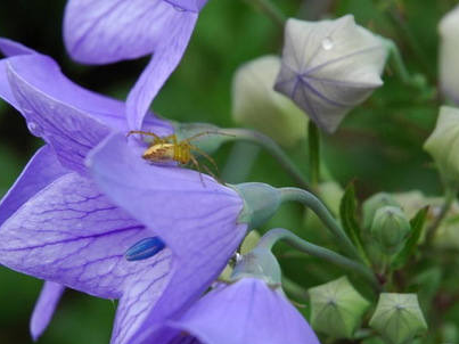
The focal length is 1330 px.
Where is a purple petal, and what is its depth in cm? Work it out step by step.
Position in the image: (173, 219)
Edge pixels: (112, 134), (214, 278)
Apparent size = sqrt((214 - 112)^2 + (278 - 134)^2) = 176 px
True size ≈ 2.9 cm
Depth = focal length * true size / apparent size = 1330 * 2.9 / 176 = 21.9 cm
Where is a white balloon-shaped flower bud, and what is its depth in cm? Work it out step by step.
Position in the image: (329, 67)
Edge pixels: (300, 107), (361, 27)
Apparent size = sqrt((361 - 300)^2 + (107 - 27)^2) = 101 px
True size ≈ 2.0 cm
Depth = focal length * true size / apparent size = 1330 * 2.0 / 101 = 26.3 cm
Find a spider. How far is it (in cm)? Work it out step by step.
Position in the image: (177, 152)
Edge pixels: (126, 134), (216, 165)
Apparent size = sqrt((216 - 126)^2 + (165 - 134)^2) = 95 px
True size ≈ 1.7 cm
Depth = focal length * true size / apparent size = 1330 * 1.7 / 95 = 23.8 cm
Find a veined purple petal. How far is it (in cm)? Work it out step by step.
Position in the image: (72, 238)
Edge pixels: (3, 224), (161, 259)
Apparent size = sqrt((161 - 3)^2 + (259 - 224)^2) = 162 px
True size ≈ 2.8 cm
Depth = focal length * true size / apparent size = 1330 * 2.8 / 162 = 23.0 cm
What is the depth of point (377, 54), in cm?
26.7
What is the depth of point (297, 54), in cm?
26.4
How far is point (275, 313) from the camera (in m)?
0.217
